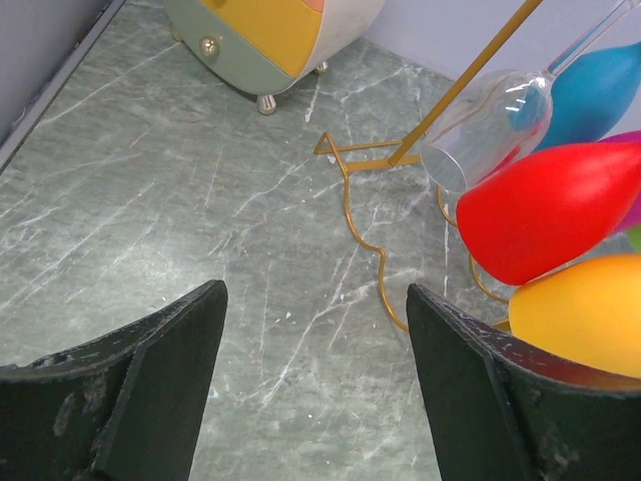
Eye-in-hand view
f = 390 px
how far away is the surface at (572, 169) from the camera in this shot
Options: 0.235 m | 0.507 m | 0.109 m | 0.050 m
0.235 m
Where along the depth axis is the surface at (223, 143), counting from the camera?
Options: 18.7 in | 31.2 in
18.7 in
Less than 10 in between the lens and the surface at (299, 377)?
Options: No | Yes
No
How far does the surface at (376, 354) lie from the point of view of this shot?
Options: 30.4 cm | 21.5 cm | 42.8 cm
42.8 cm
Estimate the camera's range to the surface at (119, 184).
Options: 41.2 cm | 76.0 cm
41.2 cm
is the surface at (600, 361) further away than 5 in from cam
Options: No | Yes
Yes
